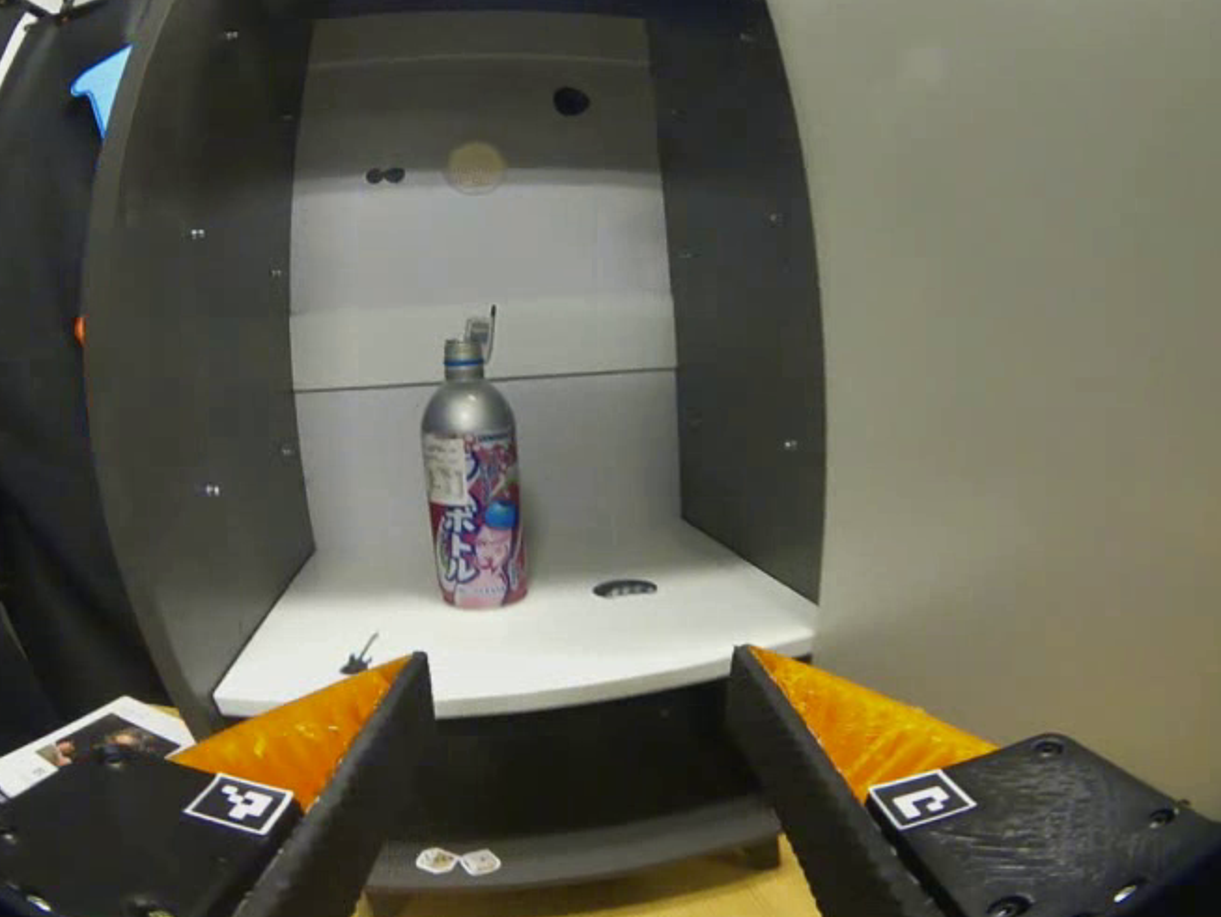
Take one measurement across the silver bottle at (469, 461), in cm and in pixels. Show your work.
True size ≈ 6.0 cm
Opposite edges: (425, 466), (518, 456)
Size in pixels = √((518 − 425)² + (466 − 456)²) = 94 px
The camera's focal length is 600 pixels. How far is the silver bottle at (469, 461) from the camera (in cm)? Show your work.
Depth = focal length × true size / size in pixels = 600 × 6.0 / 94 = 38.3 cm
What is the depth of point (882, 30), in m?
0.20
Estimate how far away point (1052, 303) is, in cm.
15.1
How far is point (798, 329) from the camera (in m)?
0.33
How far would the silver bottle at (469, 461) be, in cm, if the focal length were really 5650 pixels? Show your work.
Depth = focal length × true size / size in pixels = 5650 × 6.0 / 94 = 360.6 cm
